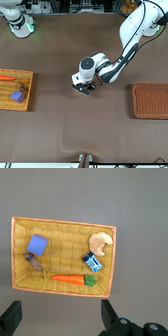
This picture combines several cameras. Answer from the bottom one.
### I want to know how far the yellow tray near (14, 255) is from the camera. Use centimetres.
51.5

### What's the yellow tray near (14, 255)'s width, in centimetres?
39.5

